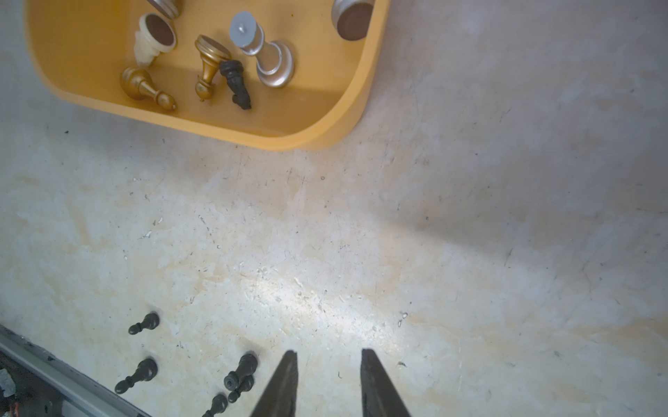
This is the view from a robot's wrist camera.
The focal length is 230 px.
Sideways move to line up with the pawn at (151, 320), please.
left by 182 millimetres
Along the gripper's pointing direction, would the pawn at (151, 320) lie beyond a 82 millimetres advance?
yes
